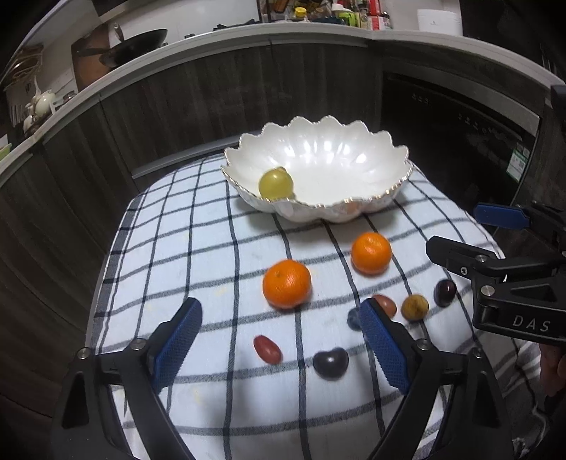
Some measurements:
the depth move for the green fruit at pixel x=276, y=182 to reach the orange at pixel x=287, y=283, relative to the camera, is closer
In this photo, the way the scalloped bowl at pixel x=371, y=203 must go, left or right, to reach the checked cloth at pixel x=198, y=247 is left.
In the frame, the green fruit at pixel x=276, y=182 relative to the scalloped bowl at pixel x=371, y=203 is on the left.
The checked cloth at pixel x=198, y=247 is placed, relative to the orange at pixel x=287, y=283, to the left in this shot.
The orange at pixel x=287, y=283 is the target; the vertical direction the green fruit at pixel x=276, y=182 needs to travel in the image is down.
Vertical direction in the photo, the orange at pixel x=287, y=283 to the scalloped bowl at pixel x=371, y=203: up.
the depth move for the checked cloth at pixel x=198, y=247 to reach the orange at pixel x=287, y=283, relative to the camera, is closer
